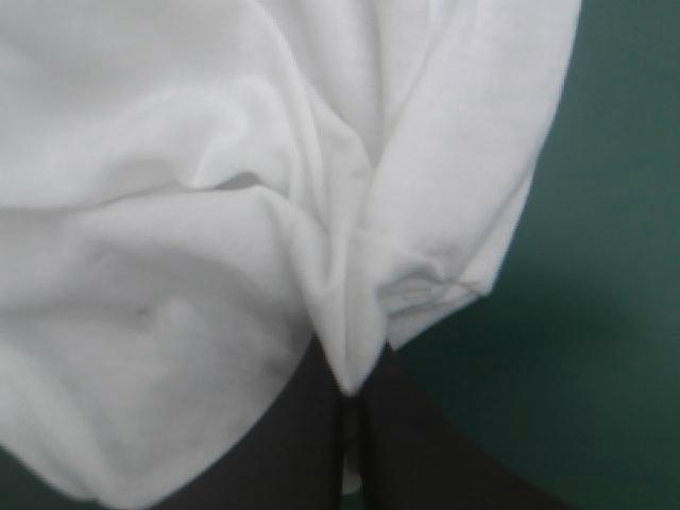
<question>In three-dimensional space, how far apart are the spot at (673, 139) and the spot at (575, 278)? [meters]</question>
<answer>Around 0.04 meters</answer>
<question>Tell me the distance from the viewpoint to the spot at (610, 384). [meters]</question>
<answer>Around 0.13 meters</answer>
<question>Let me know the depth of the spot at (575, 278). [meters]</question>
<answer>Around 0.12 meters</answer>
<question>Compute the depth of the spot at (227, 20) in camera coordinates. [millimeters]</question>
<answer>Around 122 millimeters</answer>
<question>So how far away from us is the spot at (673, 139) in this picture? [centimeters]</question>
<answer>Around 11 centimeters</answer>
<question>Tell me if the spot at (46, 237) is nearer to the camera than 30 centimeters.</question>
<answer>Yes</answer>
